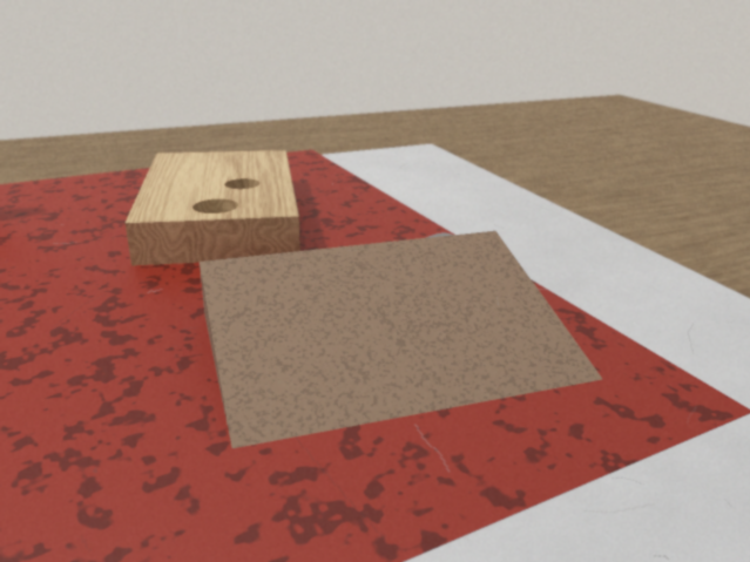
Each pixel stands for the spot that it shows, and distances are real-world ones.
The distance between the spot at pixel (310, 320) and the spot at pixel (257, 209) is 0.100 m.
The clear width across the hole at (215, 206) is 0.022 m.
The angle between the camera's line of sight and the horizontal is 26°.
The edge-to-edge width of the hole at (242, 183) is 0.019 m.
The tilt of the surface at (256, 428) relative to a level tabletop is 15°.
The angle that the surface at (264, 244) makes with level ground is 90°.
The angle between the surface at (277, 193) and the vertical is 90°.
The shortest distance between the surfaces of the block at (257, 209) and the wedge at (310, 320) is 0.047 m.
